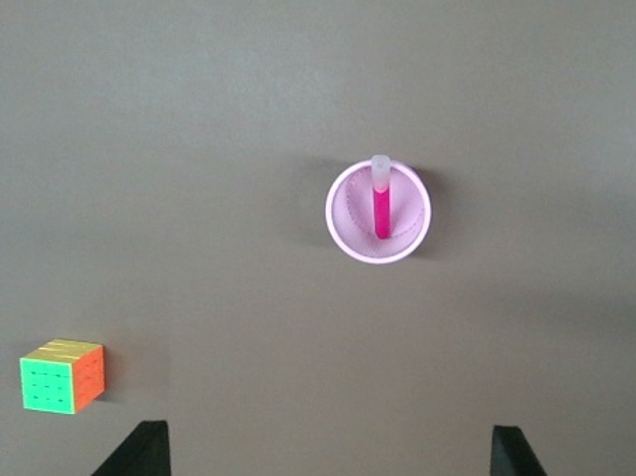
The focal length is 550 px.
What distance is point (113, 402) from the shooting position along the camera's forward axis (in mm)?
665

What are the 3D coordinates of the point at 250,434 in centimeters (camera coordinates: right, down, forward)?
(-7.8, 22.9, 63.7)

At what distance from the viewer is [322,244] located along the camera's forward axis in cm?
57.9

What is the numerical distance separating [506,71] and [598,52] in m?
0.085

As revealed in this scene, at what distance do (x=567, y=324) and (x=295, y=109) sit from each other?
357 millimetres

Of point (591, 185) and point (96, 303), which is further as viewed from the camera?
point (96, 303)

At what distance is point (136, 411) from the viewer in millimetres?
661

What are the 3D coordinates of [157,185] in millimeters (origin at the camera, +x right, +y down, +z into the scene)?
(-171, -56, 604)

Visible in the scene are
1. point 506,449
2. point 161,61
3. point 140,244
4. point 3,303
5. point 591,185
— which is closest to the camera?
point 506,449

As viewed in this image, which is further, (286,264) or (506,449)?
(286,264)

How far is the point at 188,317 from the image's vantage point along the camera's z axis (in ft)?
2.051

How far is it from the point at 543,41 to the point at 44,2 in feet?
1.658

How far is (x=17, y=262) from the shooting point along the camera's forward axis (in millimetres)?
655

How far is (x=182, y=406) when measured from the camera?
0.648 meters

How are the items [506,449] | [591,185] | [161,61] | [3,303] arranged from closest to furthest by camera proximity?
[506,449] → [591,185] → [161,61] → [3,303]

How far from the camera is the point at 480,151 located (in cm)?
53.0

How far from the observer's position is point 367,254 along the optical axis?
0.495m

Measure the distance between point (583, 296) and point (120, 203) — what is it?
501 millimetres

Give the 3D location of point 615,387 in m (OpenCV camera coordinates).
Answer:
(0.313, 0.158, 0.544)

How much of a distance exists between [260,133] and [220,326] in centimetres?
21.7

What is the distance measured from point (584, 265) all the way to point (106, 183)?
1.680 ft

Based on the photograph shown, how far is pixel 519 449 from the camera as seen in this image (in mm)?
129
